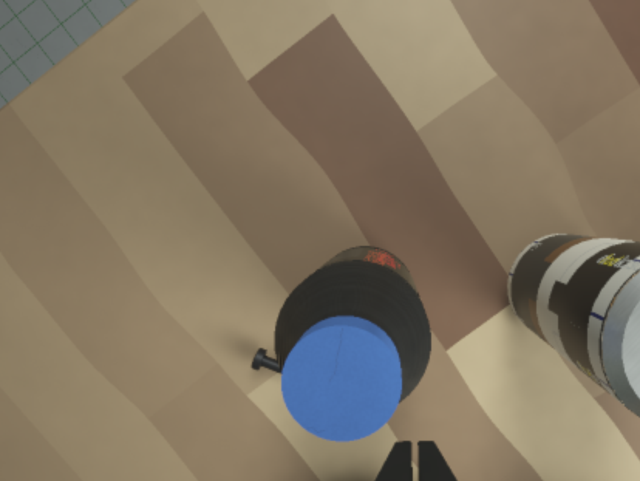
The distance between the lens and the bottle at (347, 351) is 13.3 cm.
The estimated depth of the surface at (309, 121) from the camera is 28.1 cm.
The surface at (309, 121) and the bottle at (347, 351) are 17.1 cm apart.
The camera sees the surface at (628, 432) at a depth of 26.7 cm.
